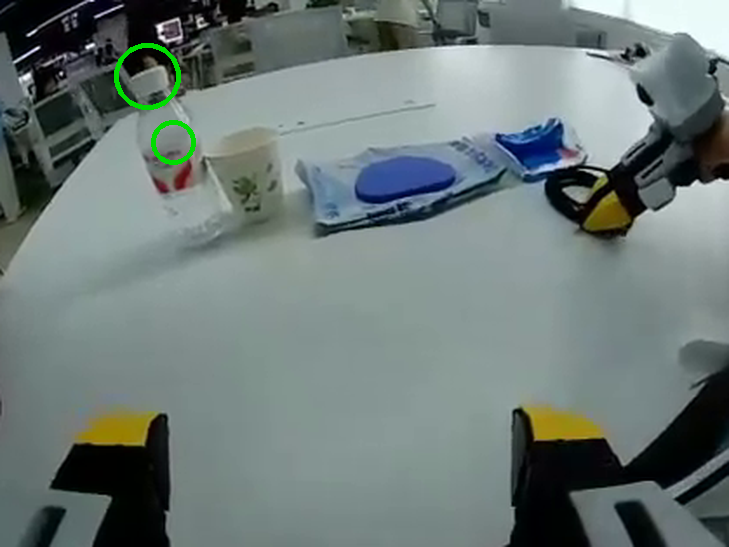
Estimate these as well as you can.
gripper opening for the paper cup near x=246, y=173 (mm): 61
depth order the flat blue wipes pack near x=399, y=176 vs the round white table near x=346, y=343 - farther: flat blue wipes pack
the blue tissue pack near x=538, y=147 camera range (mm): 395
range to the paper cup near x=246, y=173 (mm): 329
